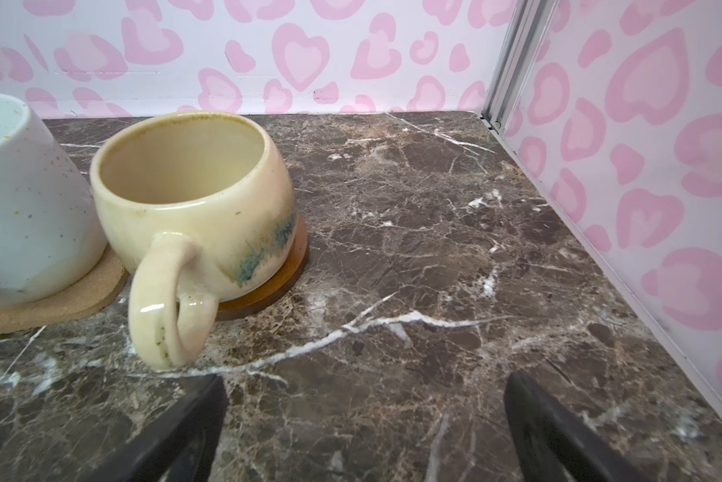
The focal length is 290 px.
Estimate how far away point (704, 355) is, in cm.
23.8
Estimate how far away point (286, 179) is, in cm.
17.2
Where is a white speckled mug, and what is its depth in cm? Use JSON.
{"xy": [29, 238], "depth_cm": 16.2}
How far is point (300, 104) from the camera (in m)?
0.425
